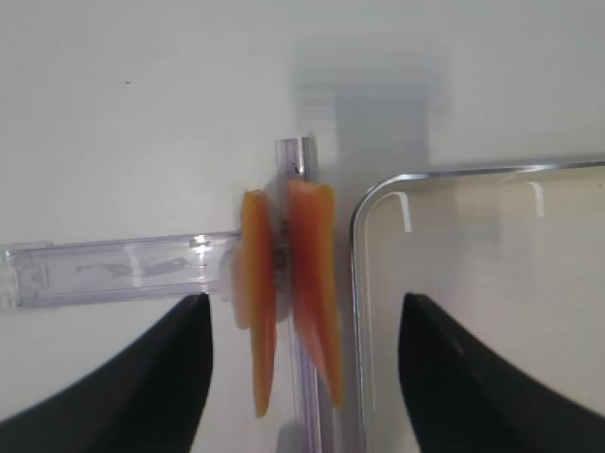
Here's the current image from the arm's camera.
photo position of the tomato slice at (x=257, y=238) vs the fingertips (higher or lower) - higher
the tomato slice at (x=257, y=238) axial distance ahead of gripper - 5.6 cm
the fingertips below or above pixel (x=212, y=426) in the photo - above
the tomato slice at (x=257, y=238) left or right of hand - left
